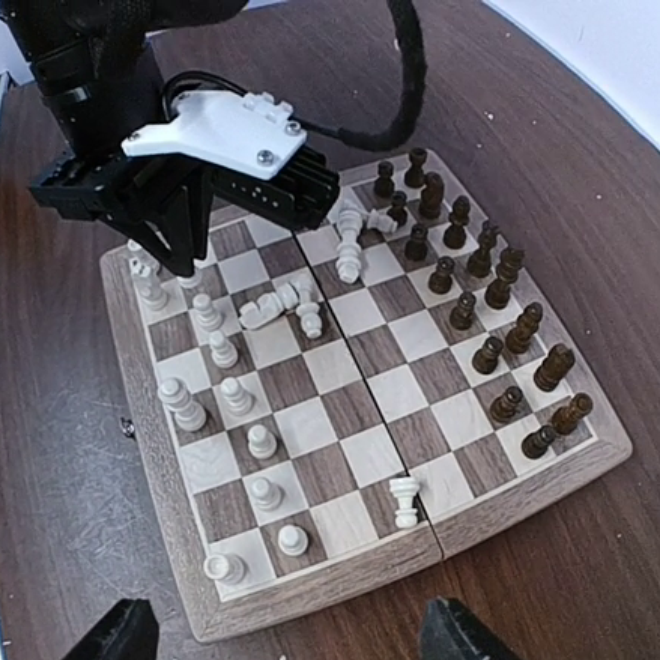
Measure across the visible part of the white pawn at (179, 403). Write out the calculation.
Physical span ≈ 3.7 cm
Edges: (162, 381), (199, 428)
Span in the image = √((199 - 162)² + (428 - 381)²) = 60 px
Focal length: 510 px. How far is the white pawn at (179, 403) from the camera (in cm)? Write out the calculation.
Distance = focal length × physical span / span in the image = 510 × 3.7 / 60 = 31.4 cm
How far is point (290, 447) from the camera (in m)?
0.291
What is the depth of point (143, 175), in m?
0.219
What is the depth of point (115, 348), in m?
0.364
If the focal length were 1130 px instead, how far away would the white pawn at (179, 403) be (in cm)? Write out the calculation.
Distance = focal length × physical span / span in the image = 1130 × 3.7 / 60 = 69.7 cm
